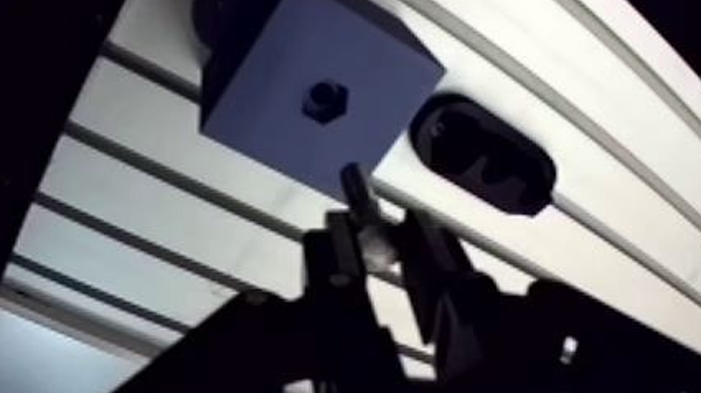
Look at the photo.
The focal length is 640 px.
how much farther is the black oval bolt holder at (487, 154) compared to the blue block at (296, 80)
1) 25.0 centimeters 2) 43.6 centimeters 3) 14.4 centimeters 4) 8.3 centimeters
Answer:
4)
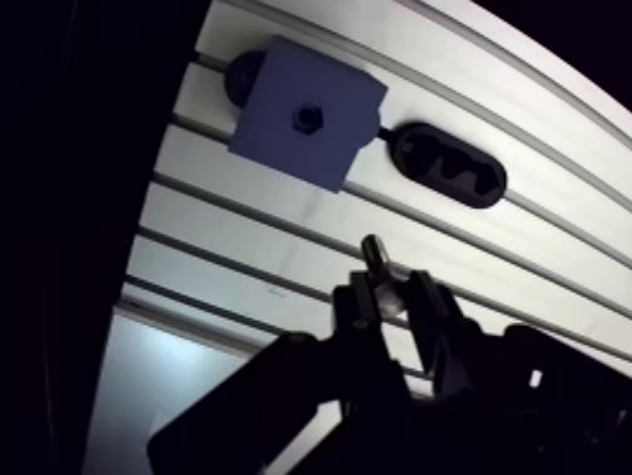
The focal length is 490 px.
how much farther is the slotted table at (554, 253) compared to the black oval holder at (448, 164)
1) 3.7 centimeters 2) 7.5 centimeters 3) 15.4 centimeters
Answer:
2)
